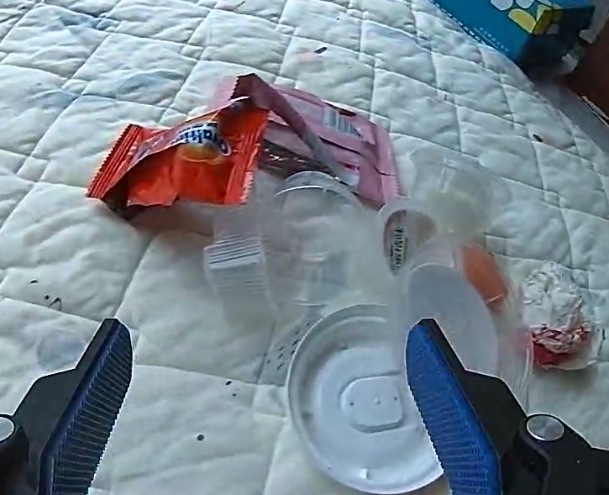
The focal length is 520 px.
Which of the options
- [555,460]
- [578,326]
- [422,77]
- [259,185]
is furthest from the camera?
[422,77]

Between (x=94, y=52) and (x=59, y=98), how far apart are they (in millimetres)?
59

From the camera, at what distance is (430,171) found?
36.3cm

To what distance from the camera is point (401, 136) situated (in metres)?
0.377

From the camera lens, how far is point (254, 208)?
0.299m

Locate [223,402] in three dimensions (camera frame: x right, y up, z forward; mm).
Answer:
(-37, -73, 231)

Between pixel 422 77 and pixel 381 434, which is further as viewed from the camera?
pixel 422 77

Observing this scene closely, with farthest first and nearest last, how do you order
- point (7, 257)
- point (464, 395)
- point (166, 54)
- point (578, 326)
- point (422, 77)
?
point (422, 77) → point (166, 54) → point (578, 326) → point (7, 257) → point (464, 395)

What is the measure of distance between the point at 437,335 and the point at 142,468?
15.5 centimetres

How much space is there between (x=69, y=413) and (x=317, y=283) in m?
0.209

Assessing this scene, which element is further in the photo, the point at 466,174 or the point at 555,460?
the point at 466,174

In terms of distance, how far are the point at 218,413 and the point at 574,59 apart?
614mm

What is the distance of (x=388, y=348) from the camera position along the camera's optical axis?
10.69 inches

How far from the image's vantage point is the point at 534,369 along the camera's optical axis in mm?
290

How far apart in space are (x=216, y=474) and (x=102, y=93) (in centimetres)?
25.0

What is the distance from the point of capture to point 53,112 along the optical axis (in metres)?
0.297

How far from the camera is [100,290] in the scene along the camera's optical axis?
243mm

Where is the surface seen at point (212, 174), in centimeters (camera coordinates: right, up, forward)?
(-4.0, 3.2, 22.4)

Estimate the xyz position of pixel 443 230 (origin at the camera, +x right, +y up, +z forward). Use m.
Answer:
(0.081, 0.009, 0.293)

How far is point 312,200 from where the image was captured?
0.316 meters

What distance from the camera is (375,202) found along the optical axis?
32.2 cm

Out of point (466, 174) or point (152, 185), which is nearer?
point (152, 185)

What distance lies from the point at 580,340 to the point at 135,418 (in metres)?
0.238
